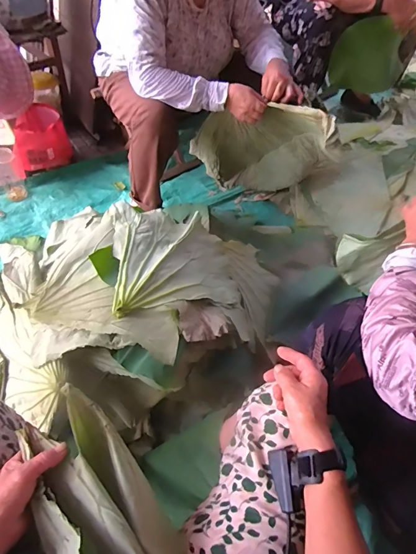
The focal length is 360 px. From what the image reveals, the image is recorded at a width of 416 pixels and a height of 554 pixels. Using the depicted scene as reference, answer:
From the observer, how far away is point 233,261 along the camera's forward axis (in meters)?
0.90

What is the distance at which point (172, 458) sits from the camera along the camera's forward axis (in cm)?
79.6

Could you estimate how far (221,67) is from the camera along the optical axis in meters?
1.05

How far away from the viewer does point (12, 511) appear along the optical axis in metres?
0.41

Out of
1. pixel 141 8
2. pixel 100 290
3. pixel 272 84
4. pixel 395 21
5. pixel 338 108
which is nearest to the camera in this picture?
pixel 100 290

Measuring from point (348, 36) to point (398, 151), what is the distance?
1.391ft

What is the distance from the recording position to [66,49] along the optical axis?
1.31m

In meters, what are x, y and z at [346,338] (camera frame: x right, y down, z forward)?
(0.223, 0.099, 0.587)

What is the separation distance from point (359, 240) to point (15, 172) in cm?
111.0

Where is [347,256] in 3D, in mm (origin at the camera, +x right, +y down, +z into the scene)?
(280, -42, 733)

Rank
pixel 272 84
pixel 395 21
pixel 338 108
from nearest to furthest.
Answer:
pixel 272 84
pixel 395 21
pixel 338 108

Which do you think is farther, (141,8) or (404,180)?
(404,180)

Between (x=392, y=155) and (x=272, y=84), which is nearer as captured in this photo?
(x=272, y=84)

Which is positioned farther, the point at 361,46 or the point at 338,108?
the point at 338,108

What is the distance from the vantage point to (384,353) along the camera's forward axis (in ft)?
1.58

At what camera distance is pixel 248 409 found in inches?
20.58

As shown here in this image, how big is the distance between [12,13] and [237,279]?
3.441ft

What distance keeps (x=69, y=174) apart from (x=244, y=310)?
862 mm

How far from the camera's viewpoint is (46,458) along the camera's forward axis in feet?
1.45

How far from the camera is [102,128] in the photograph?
4.575 feet

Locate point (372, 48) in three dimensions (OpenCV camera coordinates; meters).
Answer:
(0.570, -0.797, 1.267)

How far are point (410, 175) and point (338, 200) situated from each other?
23.8 centimetres

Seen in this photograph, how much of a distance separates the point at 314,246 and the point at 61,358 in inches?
33.67
